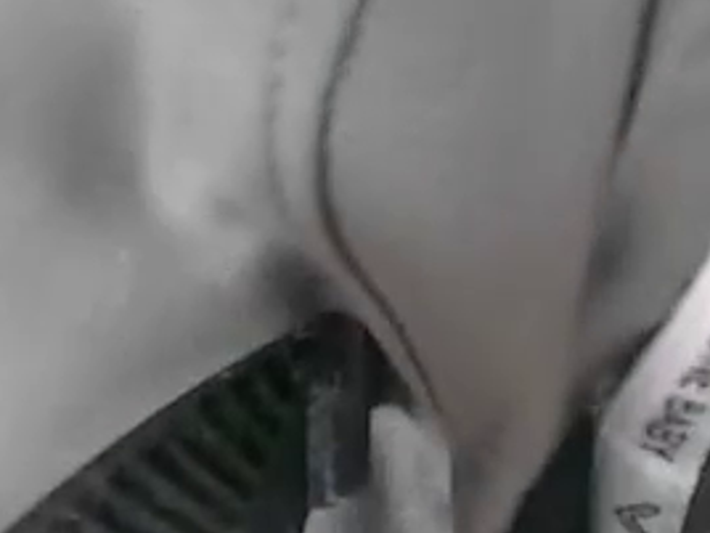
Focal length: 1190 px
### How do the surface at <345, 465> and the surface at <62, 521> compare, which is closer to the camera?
the surface at <62, 521>

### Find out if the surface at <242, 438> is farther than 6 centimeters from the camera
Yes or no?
yes

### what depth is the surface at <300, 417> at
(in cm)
about 11.7 centimeters

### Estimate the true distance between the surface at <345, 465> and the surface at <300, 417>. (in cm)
about 1.0 centimeters

